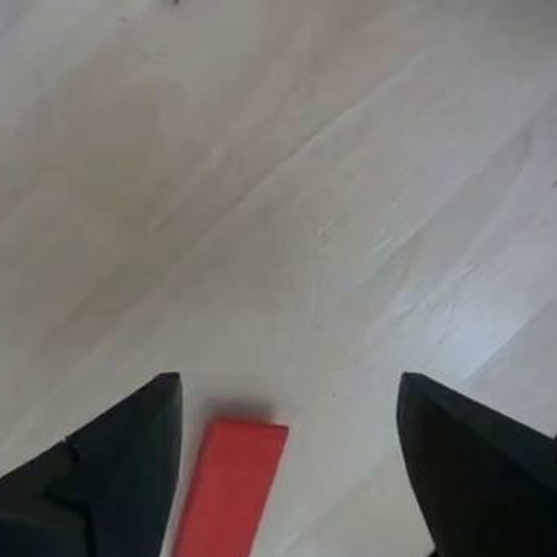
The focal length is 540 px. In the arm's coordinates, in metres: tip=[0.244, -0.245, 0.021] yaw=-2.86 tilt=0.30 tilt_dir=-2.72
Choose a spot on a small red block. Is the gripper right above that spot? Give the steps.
Small red block: pixel (242, 447)
Going straight down, the gripper lands at: (234, 347)
Offset right in the picture: about 0.001 m
Offset up in the picture: about -0.026 m
Picture right, in the arm's axes = (cos(yaw), sin(yaw)) = (cos(-2.86), sin(-2.86)) = (-0.961, -0.278)
Picture up, in the arm's axes = (-sin(yaw), cos(yaw)) = (0.278, -0.961)
Move = offset right * picture right + offset up * picture up = 0.001 * (-0.961, -0.278) + (-0.026) * (0.278, -0.961) = (-0.008, 0.025) m
New position = tip + move = (0.244, -0.245) + (-0.008, 0.025) = (0.236, -0.220) m
Distance to move = sqrt((-0.008)^2 + 0.025^2) = 0.026 m
Lined up (within 0.02 m)? 0.026 >= 0.02, so no
